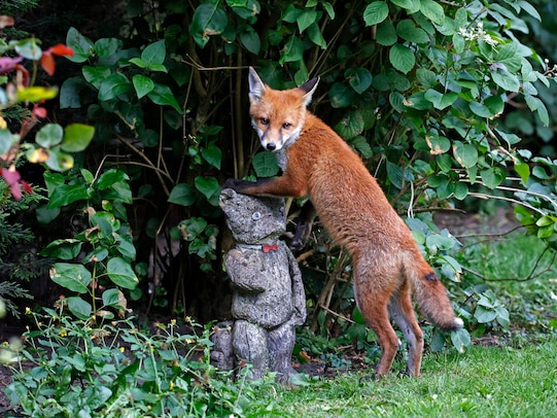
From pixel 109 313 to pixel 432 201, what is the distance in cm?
447

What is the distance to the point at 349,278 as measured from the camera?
12569 mm

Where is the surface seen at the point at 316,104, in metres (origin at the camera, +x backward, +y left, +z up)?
(-12.21, -0.30, 0.83)

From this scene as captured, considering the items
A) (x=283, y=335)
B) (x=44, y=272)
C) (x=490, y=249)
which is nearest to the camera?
(x=283, y=335)

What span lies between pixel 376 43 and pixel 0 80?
573 cm

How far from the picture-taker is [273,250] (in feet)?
34.3

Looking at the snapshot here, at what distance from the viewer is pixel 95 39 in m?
13.4

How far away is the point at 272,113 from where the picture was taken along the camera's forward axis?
10649mm

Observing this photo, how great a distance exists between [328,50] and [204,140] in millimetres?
1217

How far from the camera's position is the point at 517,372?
1018 centimetres

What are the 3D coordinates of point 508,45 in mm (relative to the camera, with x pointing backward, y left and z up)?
(-10802, -1621, 1152)

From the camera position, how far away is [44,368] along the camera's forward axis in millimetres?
8486

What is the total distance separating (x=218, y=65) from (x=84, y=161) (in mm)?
1523

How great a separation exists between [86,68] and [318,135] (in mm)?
1718

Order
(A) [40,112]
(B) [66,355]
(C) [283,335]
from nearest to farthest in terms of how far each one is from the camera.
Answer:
(A) [40,112] < (B) [66,355] < (C) [283,335]

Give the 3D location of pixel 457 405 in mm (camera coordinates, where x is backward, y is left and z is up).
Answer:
(-8662, -1014, -1110)

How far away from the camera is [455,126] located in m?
11.3

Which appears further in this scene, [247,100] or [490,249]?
[490,249]

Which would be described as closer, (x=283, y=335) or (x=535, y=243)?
(x=283, y=335)

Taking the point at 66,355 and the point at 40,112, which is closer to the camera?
the point at 40,112

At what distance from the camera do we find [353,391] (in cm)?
948

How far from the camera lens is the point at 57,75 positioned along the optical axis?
1301cm

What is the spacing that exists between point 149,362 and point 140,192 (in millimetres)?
3985
